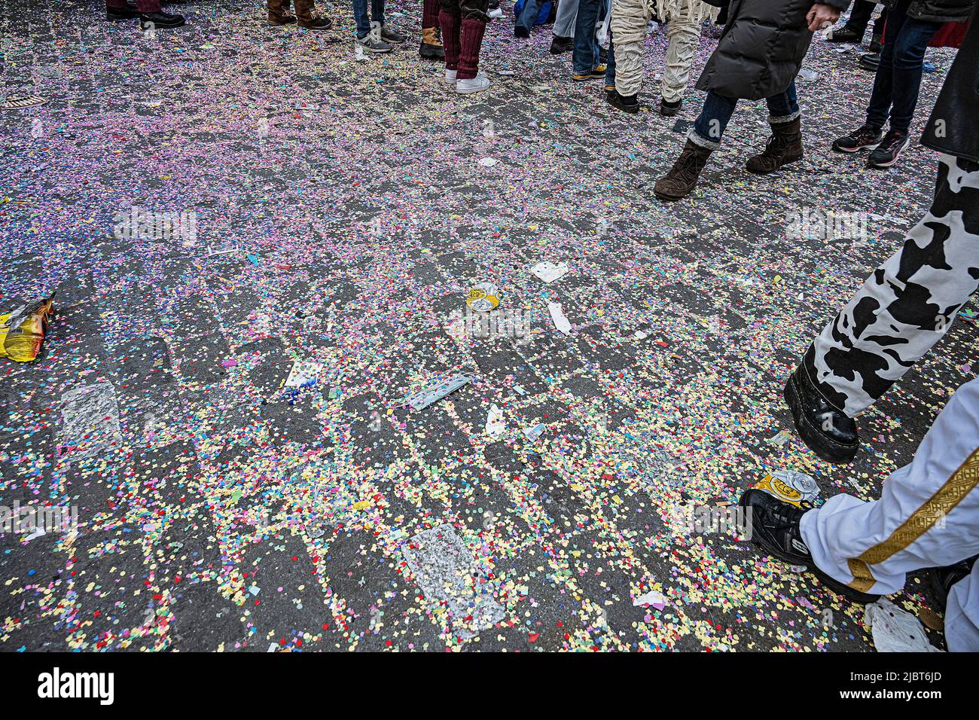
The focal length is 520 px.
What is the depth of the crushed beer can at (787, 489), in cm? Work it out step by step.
Edges: (763, 476), (818, 496)
True size ≈ 18.2 cm
Size in pixels = √((818 − 763)² + (496 − 476)²) = 59 px
Distance = focal length × true size / size in pixels = 520 × 18.2 / 59 = 160.4 cm
